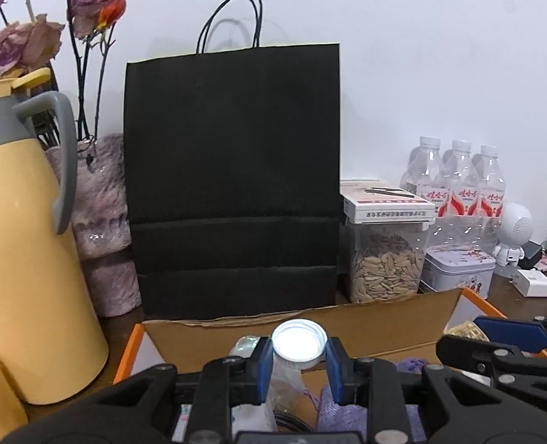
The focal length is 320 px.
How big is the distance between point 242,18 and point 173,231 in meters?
0.323

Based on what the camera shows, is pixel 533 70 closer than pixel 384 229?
No

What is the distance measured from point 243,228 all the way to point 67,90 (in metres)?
0.379

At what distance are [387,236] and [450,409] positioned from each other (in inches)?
12.50

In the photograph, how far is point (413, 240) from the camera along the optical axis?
366 mm

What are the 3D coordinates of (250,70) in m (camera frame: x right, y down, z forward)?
(-0.029, -0.171, 0.327)

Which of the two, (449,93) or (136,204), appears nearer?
(136,204)

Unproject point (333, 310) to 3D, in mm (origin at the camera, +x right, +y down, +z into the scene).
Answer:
(53, 78, 271)

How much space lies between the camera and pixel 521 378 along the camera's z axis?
80mm

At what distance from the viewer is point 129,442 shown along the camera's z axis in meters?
0.049

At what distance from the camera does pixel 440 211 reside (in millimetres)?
433

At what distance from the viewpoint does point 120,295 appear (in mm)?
387

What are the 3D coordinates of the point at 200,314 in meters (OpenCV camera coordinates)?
(-0.096, 0.115, 0.387)

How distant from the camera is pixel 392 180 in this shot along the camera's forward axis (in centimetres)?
47.7

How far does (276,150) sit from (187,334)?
211 mm

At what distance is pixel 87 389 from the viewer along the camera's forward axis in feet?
0.833

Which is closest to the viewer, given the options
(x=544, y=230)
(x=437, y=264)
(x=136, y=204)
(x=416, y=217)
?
(x=416, y=217)

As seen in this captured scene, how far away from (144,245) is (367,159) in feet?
1.113

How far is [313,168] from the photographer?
13.65 inches

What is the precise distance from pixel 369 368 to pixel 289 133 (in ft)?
0.937

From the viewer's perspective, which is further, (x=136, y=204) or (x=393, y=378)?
(x=136, y=204)

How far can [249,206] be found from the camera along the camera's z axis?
36.1 cm

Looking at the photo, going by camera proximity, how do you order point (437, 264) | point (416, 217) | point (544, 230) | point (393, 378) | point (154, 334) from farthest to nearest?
point (544, 230) > point (437, 264) > point (416, 217) > point (154, 334) > point (393, 378)
